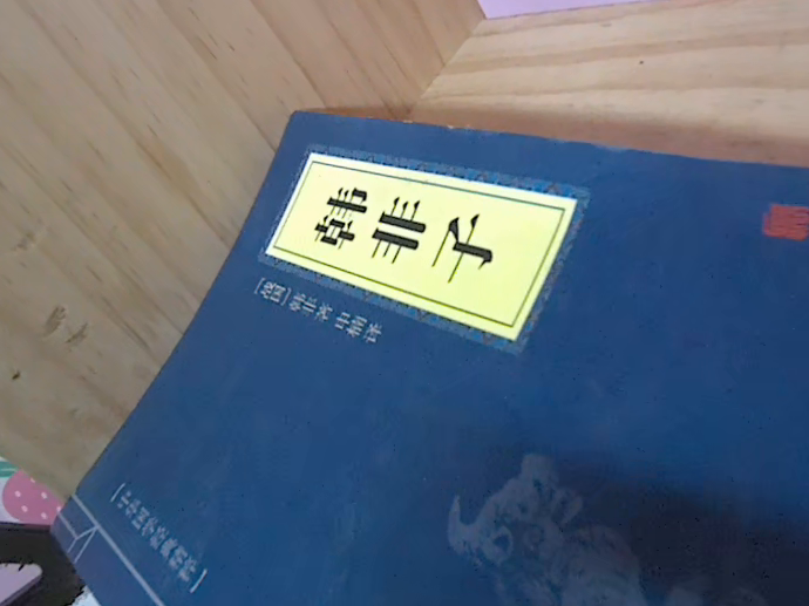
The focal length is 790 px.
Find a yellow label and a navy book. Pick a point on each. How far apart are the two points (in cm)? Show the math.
Yellow label: pixel (446, 243), depth ~ 17.4 cm
Navy book: pixel (548, 395), depth ~ 13.7 cm
Gap in the image plane ~ 2.9 cm
Depth gap = 17.4 - 13.7 = 3.7 cm
Distance = sqrt(gap in the image plane**2 + depth gap**2) = sqrt(2.9**2 + 3.7**2) = 4.7 cm
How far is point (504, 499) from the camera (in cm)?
13.1
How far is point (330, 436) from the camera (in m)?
0.16
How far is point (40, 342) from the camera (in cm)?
20.6
